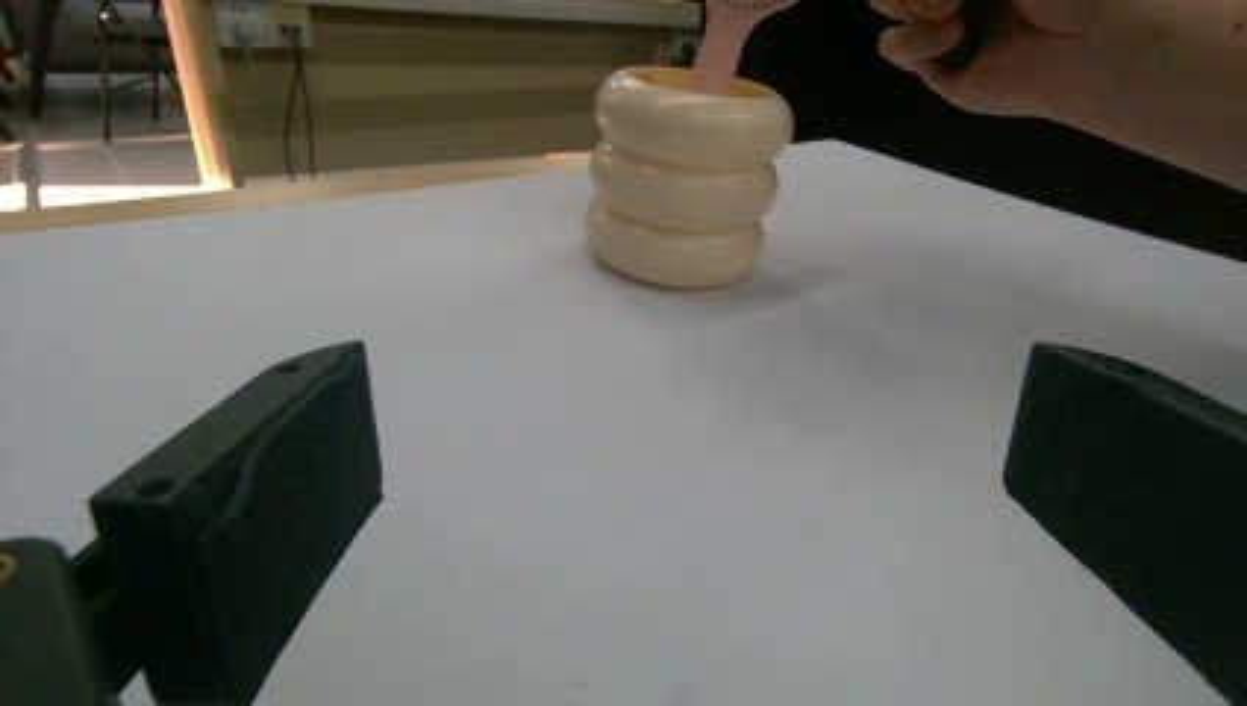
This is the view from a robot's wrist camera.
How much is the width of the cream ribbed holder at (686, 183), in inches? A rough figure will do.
4 in.

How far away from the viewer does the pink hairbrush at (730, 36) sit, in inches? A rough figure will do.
13 in.

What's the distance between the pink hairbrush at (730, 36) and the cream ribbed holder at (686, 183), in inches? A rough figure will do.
3 in.

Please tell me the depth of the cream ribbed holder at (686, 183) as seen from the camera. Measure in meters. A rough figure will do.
0.31 m.

